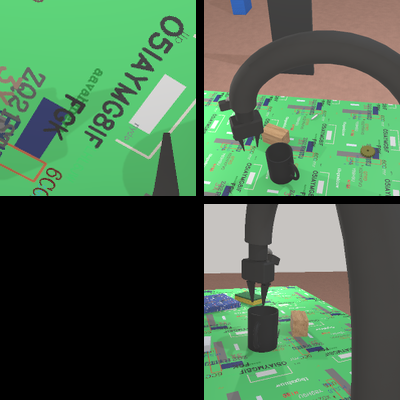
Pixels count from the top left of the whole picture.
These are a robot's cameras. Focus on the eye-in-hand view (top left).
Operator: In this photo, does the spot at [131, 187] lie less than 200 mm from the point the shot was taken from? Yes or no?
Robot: no
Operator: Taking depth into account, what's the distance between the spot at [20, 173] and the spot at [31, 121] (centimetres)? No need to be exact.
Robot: They're about 5 cm apart.
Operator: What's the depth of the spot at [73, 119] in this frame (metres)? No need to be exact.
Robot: 0.24 m from the camera.
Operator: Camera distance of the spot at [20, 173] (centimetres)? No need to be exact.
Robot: The spot at [20, 173] sits about 27 cm away.
